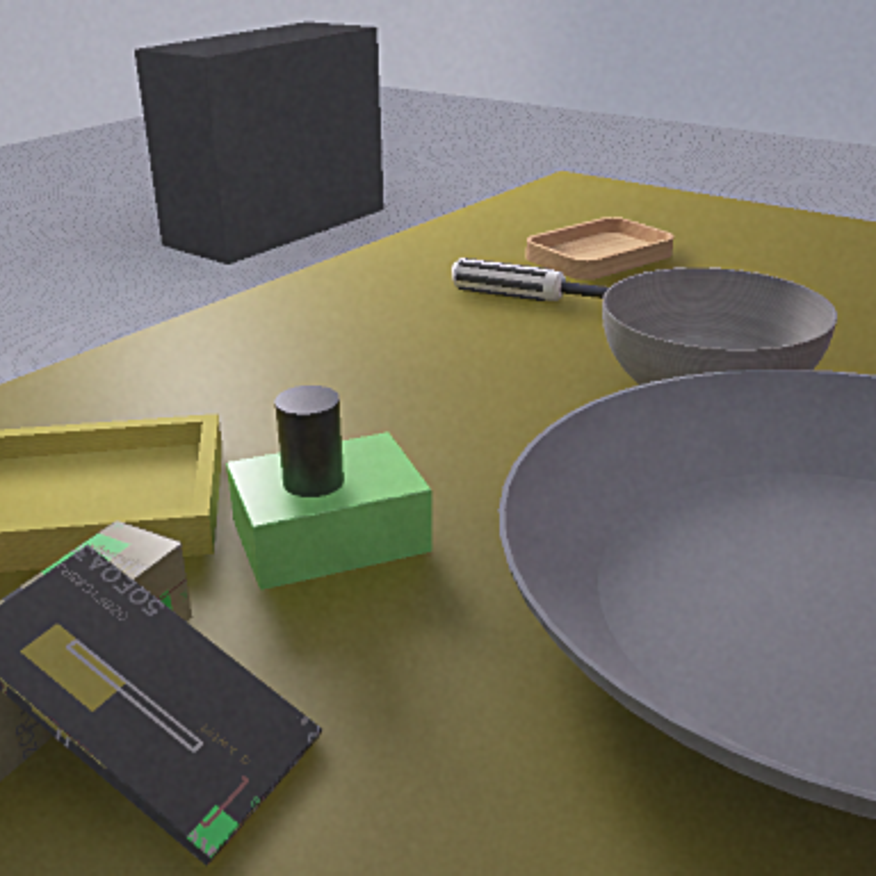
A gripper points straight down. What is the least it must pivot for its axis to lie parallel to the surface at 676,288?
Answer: Approx. 11°
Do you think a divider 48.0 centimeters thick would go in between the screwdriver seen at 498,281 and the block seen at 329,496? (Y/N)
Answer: N
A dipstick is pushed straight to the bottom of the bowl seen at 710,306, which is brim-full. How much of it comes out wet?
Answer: Approx. 3.7 centimeters
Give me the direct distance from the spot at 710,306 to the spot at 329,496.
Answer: Approx. 29.6 centimeters
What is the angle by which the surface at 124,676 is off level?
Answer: Approx. 24°
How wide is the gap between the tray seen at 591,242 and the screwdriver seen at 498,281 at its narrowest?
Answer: Approx. 3.6 centimeters
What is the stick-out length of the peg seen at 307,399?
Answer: Approx. 3.8 centimeters
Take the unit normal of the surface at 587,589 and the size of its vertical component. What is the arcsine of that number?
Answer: Approx. 61°
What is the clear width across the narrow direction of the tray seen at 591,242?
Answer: Approx. 6.3 centimeters
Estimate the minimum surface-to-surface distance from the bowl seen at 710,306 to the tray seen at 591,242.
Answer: Approx. 11.6 centimeters
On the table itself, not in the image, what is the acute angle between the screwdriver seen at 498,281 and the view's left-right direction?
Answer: Approx. 24°
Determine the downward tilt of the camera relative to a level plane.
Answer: Approx. 28°
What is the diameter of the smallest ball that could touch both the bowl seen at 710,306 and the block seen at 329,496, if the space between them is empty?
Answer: Approx. 14.3 centimeters
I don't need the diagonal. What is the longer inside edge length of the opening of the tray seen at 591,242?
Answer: Approx. 8.9 centimeters
